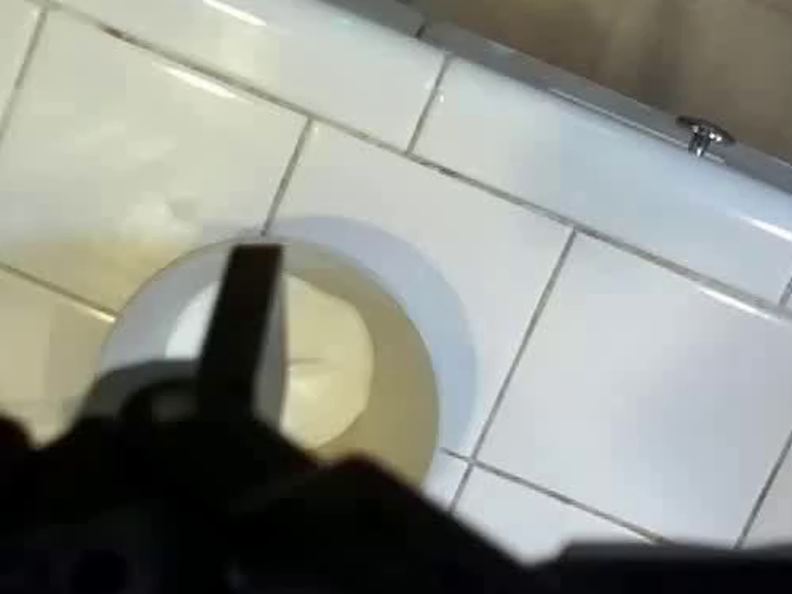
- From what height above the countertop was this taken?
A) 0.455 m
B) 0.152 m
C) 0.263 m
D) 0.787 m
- A)
